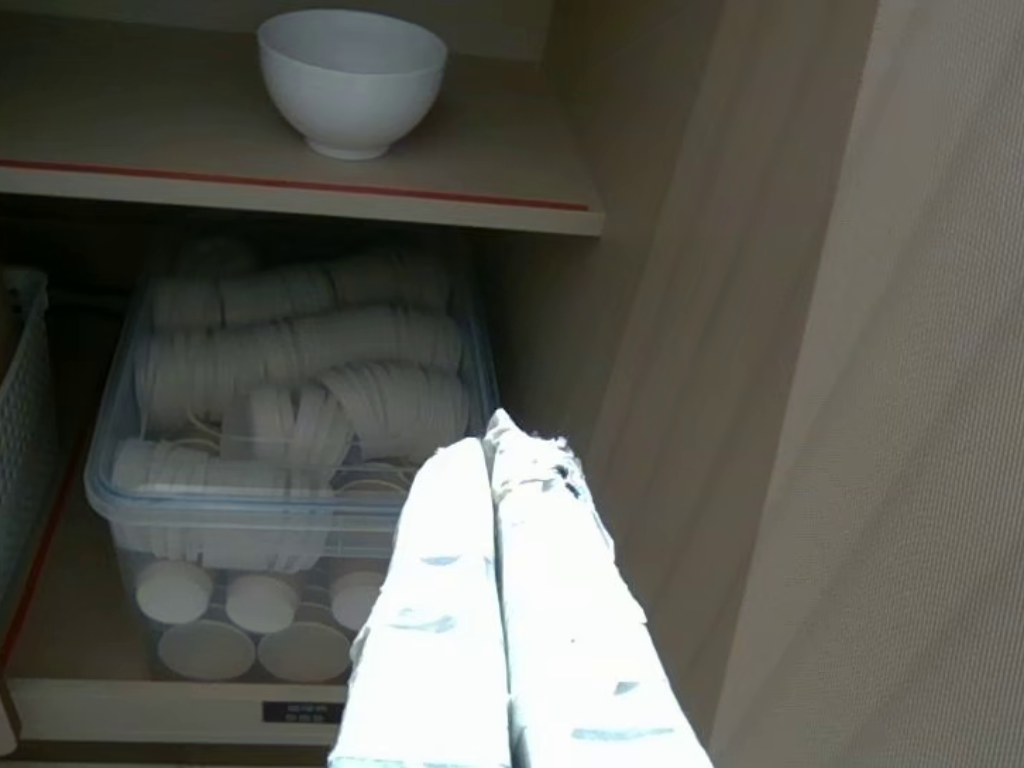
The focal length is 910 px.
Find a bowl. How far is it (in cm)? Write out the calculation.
Pixel: (327, 44)
Opposite edges: (265, 85), (439, 85)
Size in pixels = 439 - 265 = 174 px
Real size ≈ 10.3 cm
Distance from the camera = focal length × real size / size in pixels = 910 × 10.3 / 174 = 53.9 cm
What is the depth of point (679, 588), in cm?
44.1
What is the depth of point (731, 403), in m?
0.388
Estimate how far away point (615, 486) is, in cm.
50.8
